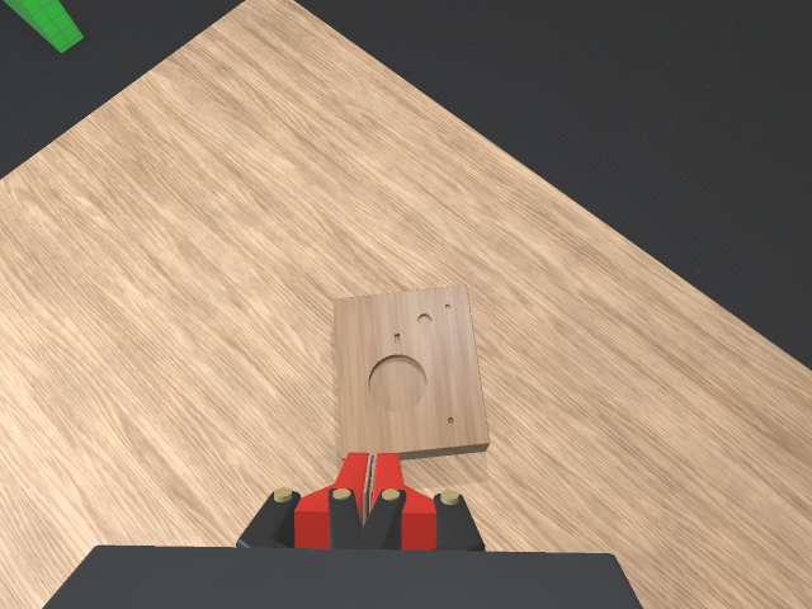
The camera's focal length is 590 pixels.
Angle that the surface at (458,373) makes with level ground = 0 deg
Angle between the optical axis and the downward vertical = 22 deg
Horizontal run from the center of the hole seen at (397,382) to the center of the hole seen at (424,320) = 58 mm
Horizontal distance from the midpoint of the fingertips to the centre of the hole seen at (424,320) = 158 mm
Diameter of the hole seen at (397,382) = 48 mm
